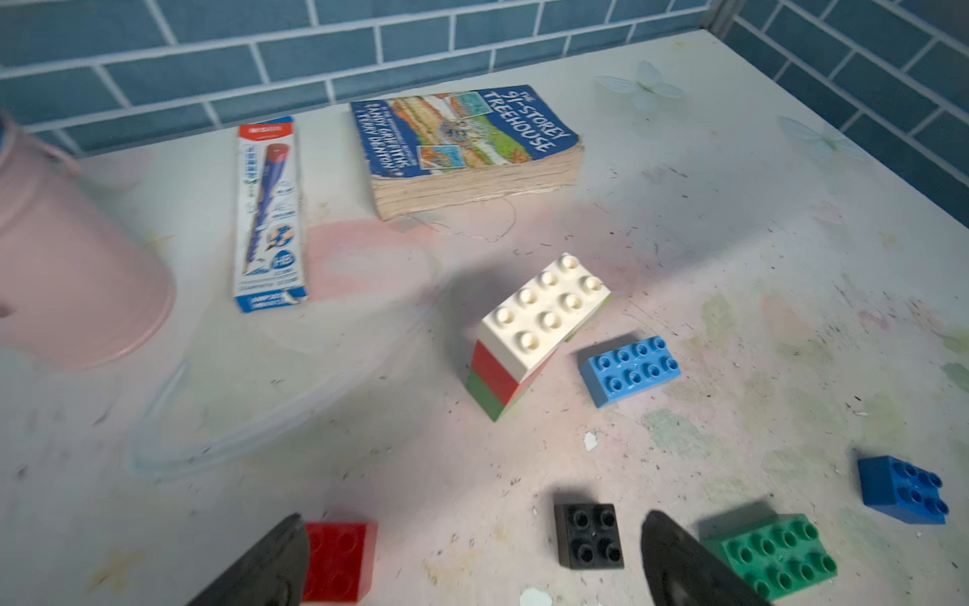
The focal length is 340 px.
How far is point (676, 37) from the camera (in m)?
0.522
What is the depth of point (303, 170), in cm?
32.3
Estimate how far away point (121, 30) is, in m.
0.288
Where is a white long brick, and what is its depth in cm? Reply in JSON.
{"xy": [545, 309], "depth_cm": 16.9}
